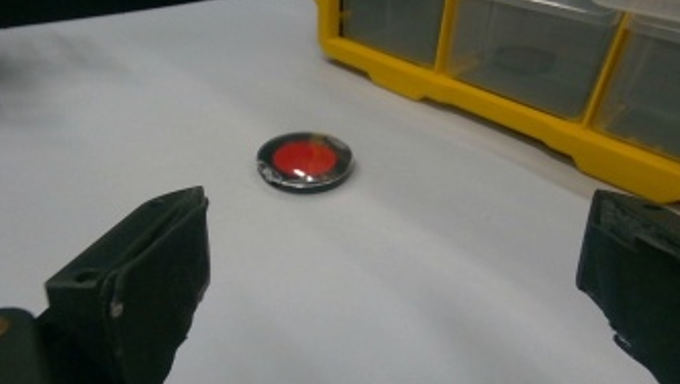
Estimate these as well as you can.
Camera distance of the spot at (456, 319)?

It's 7.7 in away.

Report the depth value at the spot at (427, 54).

Roughly 14.2 in from the viewpoint.

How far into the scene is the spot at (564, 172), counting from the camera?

Roughly 11.6 in.

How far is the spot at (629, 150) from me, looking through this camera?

It's 10.6 in away.

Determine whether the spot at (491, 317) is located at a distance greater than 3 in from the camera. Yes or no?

yes

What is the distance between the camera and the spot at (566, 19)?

It's 10.8 in away.

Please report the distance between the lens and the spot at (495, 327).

Roughly 7.6 in.

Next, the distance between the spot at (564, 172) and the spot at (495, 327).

That's roughly 5.9 in.

